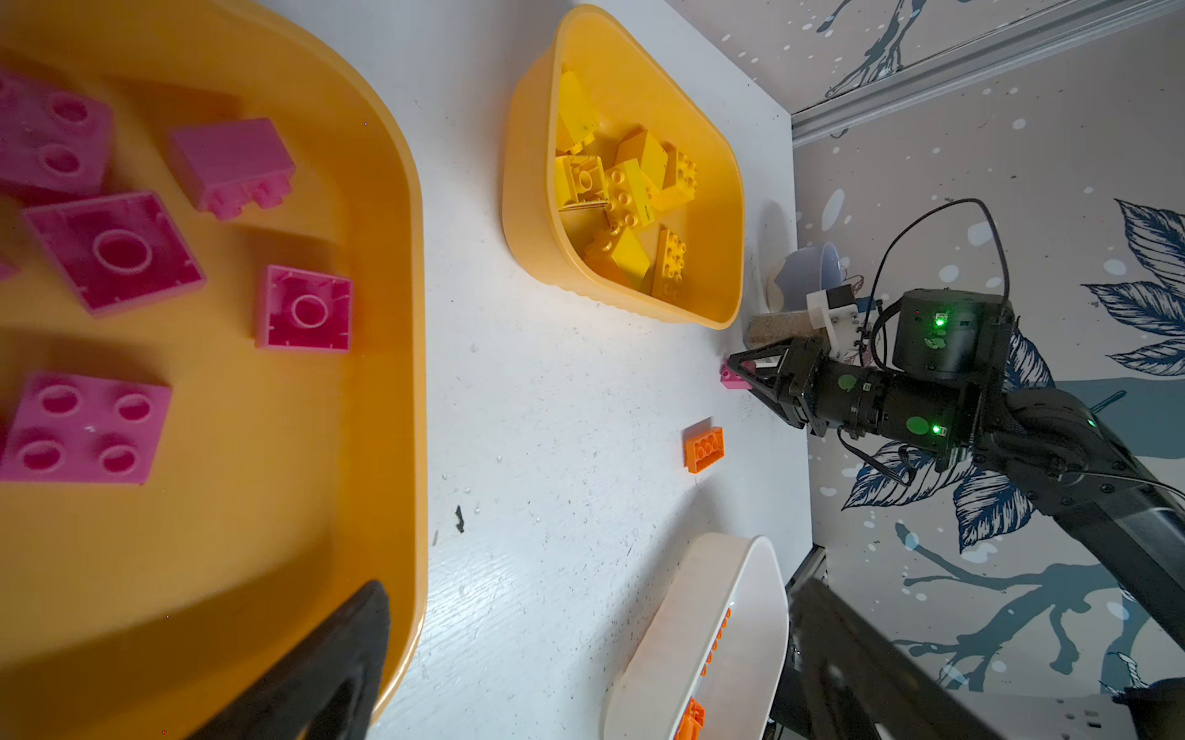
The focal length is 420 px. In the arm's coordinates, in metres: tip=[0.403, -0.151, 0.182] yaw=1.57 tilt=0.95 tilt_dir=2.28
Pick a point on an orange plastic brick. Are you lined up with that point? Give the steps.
Orange plastic brick: at (701, 448)
Going straight down, the gripper lands at: (370, 506)
Error right in the picture ≈ 0.336 m
Error up in the picture ≈ -0.004 m
Picture right, in the arm's axes = (cos(yaw), sin(yaw)) = (cos(1.57), sin(1.57)) = (0.001, 1.000)
Picture up, in the arm's axes = (-sin(yaw), cos(yaw)) = (-1.000, 0.001)
Move = error right · picture right + error up · picture up = 0.336 · (0.001, 1.000) + (-0.004) · (-1.000, 0.001) = (0.004, 0.336) m
New position = tip + move = (0.403, -0.151) + (0.004, 0.336) = (0.407, 0.185) m
Length of the move = √(0.004² + 0.336²) = 0.336 m
Lined up (within 0.02 m)? 0.336 ≥ 0.02, so no
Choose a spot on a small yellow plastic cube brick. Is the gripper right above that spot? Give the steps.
Small yellow plastic cube brick: at (577, 119)
Going straight down, the gripper lands at: (370, 506)
Error right in the picture ≈ 0.119 m
Error up in the picture ≈ 0.222 m
Picture right, in the arm's axes = (cos(yaw), sin(yaw)) = (cos(1.57), sin(1.57)) = (0.001, 1.000)
Picture up, in the arm's axes = (-sin(yaw), cos(yaw)) = (-1.000, 0.001)
Move = error right · picture right + error up · picture up = 0.119 · (0.001, 1.000) + 0.222 · (-1.000, 0.001) = (-0.222, 0.119) m
New position = tip + move = (0.403, -0.151) + (-0.222, 0.119) = (0.181, -0.032) m
Length of the move = √((-0.222)² + 0.119²) = 0.252 m
Lined up (within 0.02 m)? 0.252 ≥ 0.02, so no
